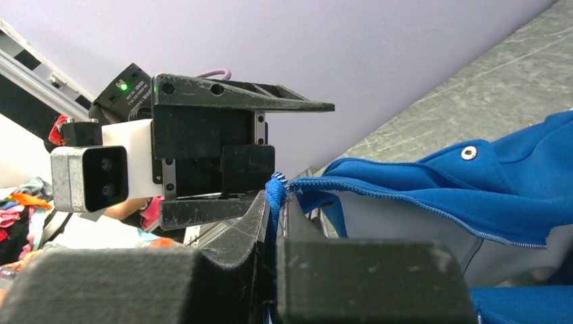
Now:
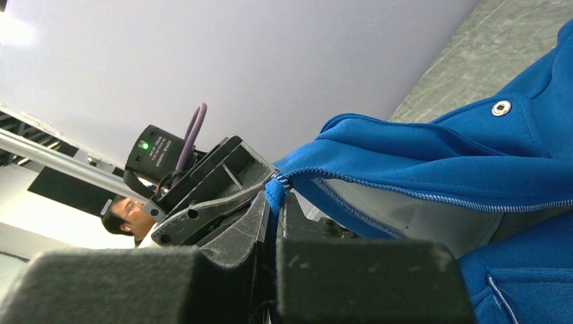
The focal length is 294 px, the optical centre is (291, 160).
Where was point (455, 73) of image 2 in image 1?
[443, 113]
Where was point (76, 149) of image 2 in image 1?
[38, 63]
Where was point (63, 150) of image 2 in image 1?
[21, 60]
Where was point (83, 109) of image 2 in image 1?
[66, 27]
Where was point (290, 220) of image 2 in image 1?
on the gripper
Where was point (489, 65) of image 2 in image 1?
[475, 118]
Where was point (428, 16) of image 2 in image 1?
[436, 52]
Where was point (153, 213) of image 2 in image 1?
moved
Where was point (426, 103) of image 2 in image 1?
[411, 131]
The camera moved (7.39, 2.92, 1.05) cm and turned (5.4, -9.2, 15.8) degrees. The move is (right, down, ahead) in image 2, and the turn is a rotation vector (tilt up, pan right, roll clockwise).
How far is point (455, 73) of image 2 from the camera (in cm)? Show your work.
In image 1: (443, 113)
Lens distortion: small
Corrected for the turn = (443, 113) rotated by (-5.4, 9.2, -15.8) degrees = (488, 88)
Shift in x = 488 − 455 = 33 px
Pixels from centre = 488 − 291 = 197 px
Depth = (focal length × move right − pixels from centre × move ahead) / shift = (294 × 7.39 − 197 × 1.05) / 33 = (2172.66 − 206.85) / 33 = 1965.81 / 33 = 59.6 cm
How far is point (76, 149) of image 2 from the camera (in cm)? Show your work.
In image 1: (38, 63)
Lens distortion: small
Corrected for the turn = (38, 63) rotated by (-5.4, 9.2, -15.8) degrees = (103, 158)
Shift in x = 103 − 76 = 27 px
Pixels from centre = 103 − 291 = -188 px
Depth = (focal length × move right − pixels from centre × move ahead) / shift = (294 × 7.39 − (-188) × 1.05) / 27 = (2172.66 − (-197.4)) / 27 = 2370.06 / 27 = 87.8 cm
